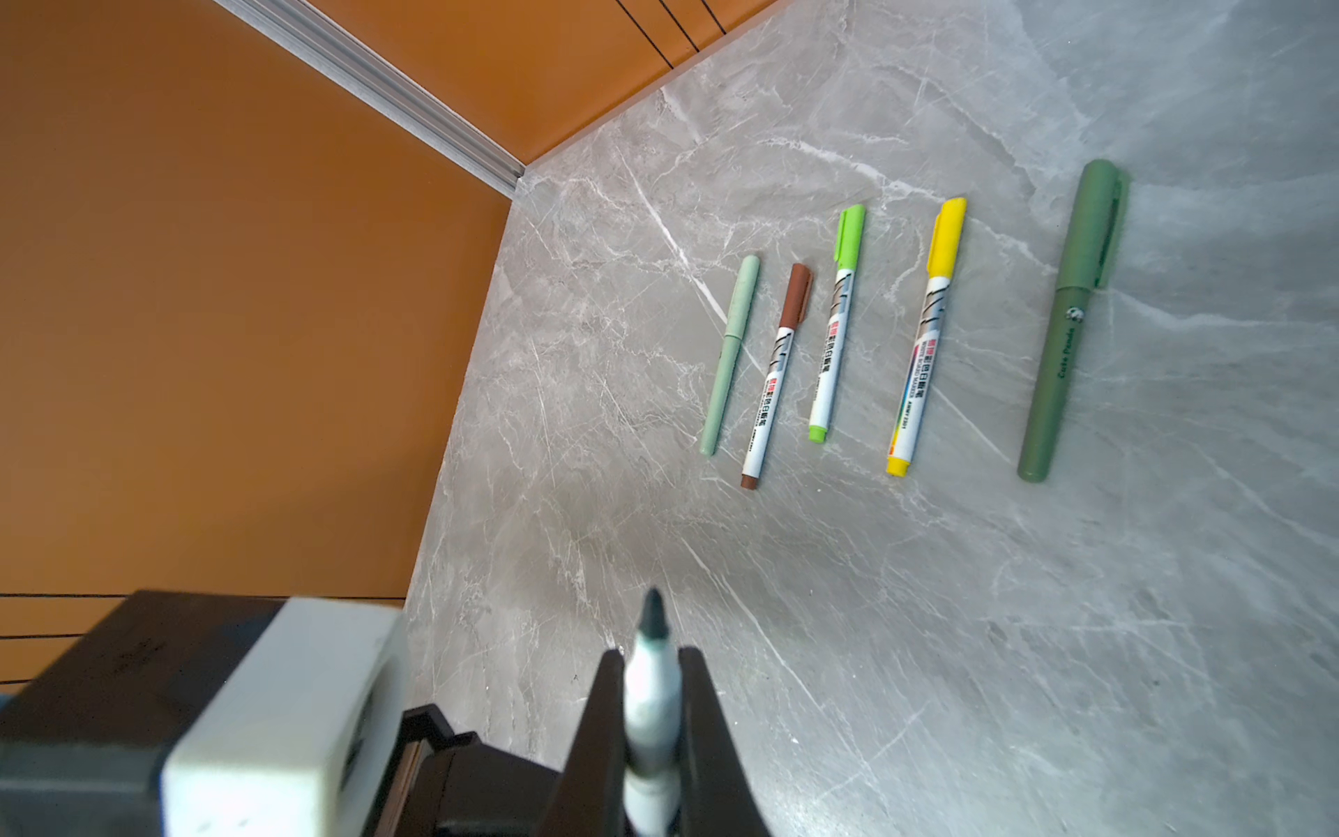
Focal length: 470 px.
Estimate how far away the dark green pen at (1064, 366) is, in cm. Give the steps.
Physical span: about 13.6 cm
Edges: (1040, 481), (1108, 161)
Span in the image = sqrt((1108 - 1040)^2 + (481 - 161)^2) = 327 px
Depth = focal length * physical span / span in the image = 470 * 13.6 / 327 = 19.5 cm
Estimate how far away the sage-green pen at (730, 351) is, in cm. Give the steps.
Physical span: about 14.0 cm
Edges: (707, 455), (752, 254)
Span in the image = sqrt((752 - 707)^2 + (455 - 254)^2) = 206 px
Depth = focal length * physical span / span in the image = 470 * 14.0 / 206 = 31.9 cm
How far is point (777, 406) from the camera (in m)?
0.306
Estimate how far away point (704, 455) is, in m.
0.337
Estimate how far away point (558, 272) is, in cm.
55.4
